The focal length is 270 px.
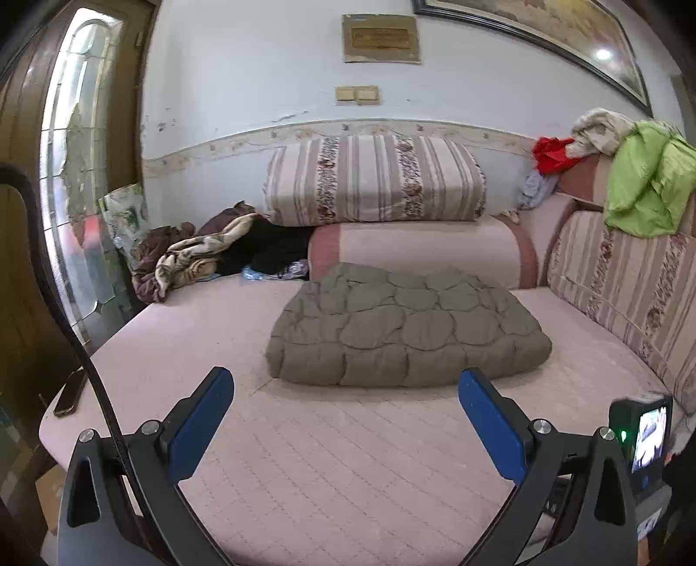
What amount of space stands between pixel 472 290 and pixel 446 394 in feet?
0.80

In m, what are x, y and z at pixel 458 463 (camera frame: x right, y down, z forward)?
(0.149, 0.228, 0.280)

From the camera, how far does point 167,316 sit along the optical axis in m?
0.68

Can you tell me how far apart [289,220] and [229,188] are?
0.41m

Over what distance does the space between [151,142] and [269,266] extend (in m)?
0.97

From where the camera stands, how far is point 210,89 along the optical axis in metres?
0.87

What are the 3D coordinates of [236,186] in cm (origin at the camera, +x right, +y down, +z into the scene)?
(-48.4, -46.4, 105.2)

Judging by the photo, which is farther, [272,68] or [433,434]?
[272,68]

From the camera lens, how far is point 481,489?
0.773 ft

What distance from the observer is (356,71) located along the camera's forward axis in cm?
84.8

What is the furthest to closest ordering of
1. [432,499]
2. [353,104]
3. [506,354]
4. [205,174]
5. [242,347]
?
[205,174]
[353,104]
[242,347]
[506,354]
[432,499]

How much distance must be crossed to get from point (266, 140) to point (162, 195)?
2.043ft

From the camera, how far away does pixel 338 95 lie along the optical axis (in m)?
0.90

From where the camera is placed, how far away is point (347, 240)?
33.85 inches

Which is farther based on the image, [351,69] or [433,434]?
[351,69]

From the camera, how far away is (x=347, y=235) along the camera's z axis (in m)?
0.87

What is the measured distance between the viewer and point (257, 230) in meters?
0.96

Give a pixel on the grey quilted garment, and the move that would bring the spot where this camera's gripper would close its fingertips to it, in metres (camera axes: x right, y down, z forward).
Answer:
(405, 331), offset (0.097, 0.030, 0.300)
